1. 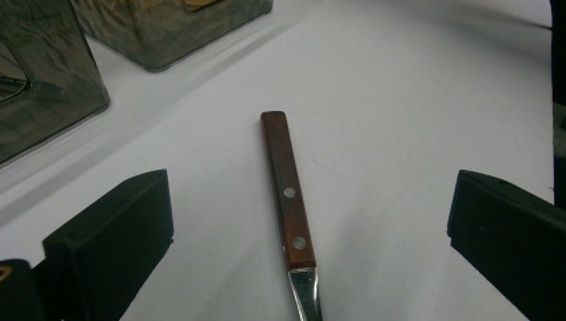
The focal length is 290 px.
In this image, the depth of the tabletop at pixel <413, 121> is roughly 20.8 cm.
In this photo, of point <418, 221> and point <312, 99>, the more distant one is point <312, 99>.
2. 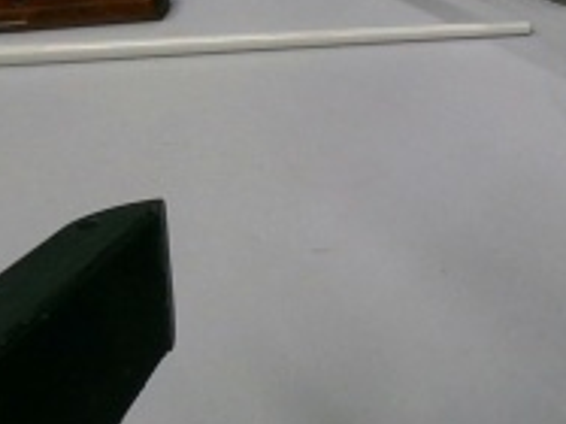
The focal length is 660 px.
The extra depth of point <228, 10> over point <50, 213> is 5.3 cm.
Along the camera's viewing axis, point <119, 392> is 8.0 cm out.
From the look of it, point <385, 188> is 17.9 cm from the camera.
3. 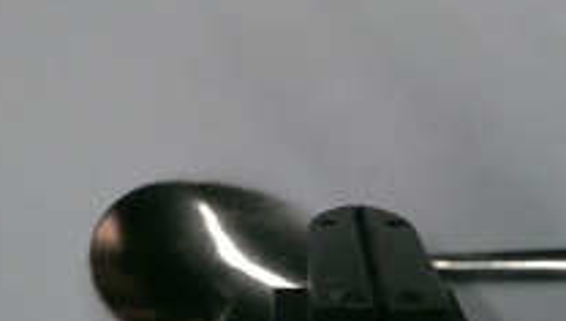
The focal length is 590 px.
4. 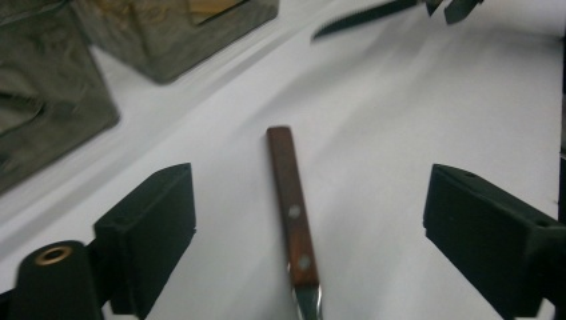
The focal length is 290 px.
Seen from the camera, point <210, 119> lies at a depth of 19.6 cm.
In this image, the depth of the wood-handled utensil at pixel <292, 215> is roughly 14.9 cm.
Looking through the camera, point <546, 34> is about 32.2 cm away.
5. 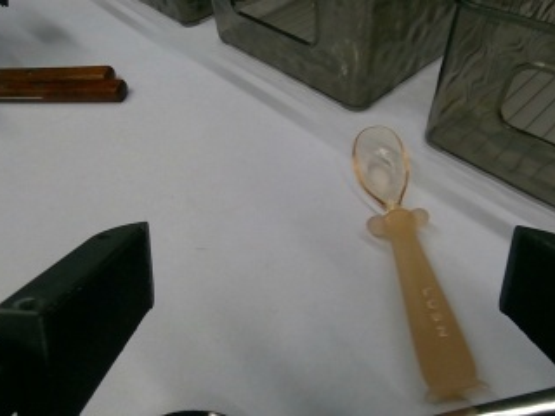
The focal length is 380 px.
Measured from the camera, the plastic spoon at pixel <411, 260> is 15.1 cm away.
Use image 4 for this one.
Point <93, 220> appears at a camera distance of 14.6 cm.
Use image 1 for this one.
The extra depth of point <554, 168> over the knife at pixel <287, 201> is 5.3 cm.
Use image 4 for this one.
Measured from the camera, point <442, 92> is 23.9 cm away.
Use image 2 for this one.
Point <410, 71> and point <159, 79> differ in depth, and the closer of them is point <410, 71>.
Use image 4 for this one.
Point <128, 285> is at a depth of 6.4 cm.
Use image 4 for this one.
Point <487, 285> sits 7.1 cm from the camera.
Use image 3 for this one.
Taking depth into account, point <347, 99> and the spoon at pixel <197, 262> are 5.9 cm apart.
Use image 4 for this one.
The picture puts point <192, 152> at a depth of 17.8 cm.
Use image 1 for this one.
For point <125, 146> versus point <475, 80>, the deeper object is point <475, 80>.
